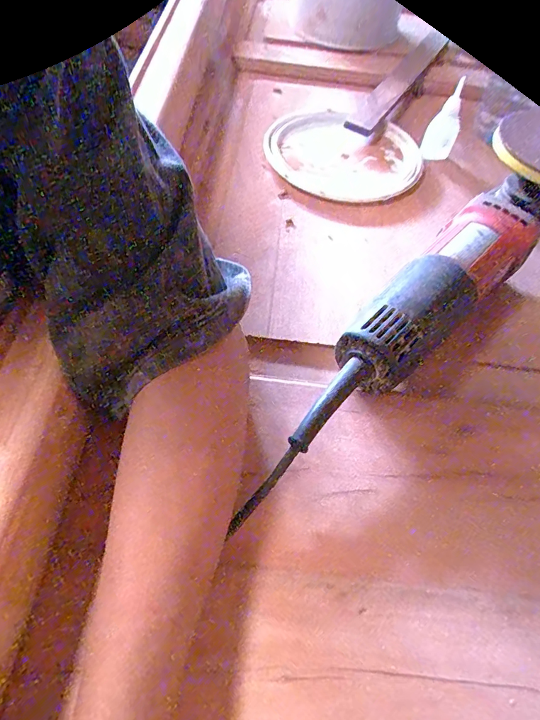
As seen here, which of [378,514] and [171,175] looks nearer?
[171,175]

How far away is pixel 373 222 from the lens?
0.424 metres

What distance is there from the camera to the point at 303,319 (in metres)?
0.353

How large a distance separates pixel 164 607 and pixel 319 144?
1.566 ft

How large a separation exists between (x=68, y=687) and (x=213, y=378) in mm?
170

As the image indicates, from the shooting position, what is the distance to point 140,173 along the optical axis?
0.759 feet

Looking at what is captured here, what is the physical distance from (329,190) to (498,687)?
0.422 metres

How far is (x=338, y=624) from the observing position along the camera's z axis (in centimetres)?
23.1

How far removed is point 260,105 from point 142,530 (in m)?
0.518

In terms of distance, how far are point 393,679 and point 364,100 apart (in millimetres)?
590

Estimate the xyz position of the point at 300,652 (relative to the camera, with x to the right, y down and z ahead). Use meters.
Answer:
(0.016, 0.154, 0.221)

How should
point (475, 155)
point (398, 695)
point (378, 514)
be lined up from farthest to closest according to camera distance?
point (475, 155), point (378, 514), point (398, 695)

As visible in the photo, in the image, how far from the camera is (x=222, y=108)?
20.85 inches

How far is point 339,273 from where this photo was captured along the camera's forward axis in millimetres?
386

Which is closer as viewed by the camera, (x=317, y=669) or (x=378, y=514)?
(x=317, y=669)

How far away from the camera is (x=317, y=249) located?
39.8cm

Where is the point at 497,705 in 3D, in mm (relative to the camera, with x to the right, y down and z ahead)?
(116, 176, 215)

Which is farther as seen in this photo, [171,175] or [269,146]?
[269,146]

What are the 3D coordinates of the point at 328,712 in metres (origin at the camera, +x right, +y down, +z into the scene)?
(0.029, 0.175, 0.209)

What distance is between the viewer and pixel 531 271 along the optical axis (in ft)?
1.353

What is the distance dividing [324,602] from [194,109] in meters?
0.538

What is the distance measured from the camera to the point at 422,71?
23.07 inches

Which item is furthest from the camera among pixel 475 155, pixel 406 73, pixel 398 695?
pixel 406 73
